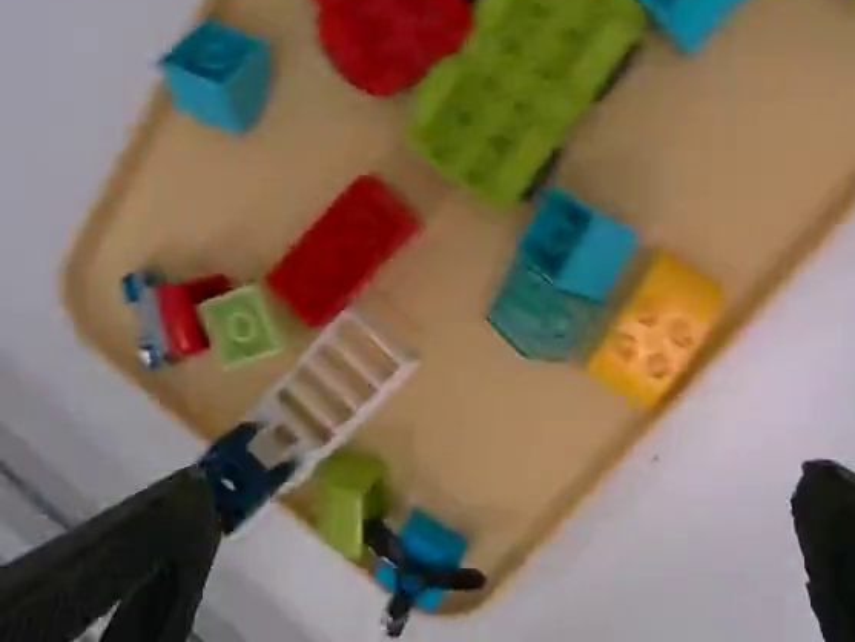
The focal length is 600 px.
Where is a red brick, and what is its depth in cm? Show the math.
Location: (341, 249)
Opposite edges: (288, 307), (396, 194)
Span in the image = sqrt((396 - 288)^2 + (307 - 194)^2) = 156 px
Real span ≈ 6.9 cm
Distance from the camera = focal length * real span / span in the image = 600 * 6.9 / 156 = 26.5 cm
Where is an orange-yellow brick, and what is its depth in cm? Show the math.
Location: (656, 330)
Opposite edges: (617, 394), (697, 272)
Span in the image = sqrt((697 - 617)^2 + (394 - 272)^2) = 146 px
Real span ≈ 6.1 cm
Distance from the camera = focal length * real span / span in the image = 600 * 6.1 / 146 = 25.1 cm
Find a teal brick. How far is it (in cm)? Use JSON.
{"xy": [565, 264], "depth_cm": 23.0}
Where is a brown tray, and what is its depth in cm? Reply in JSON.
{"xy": [475, 427], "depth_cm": 28.5}
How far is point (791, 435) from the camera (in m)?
0.26
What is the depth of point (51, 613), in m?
0.06
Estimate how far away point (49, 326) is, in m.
0.32
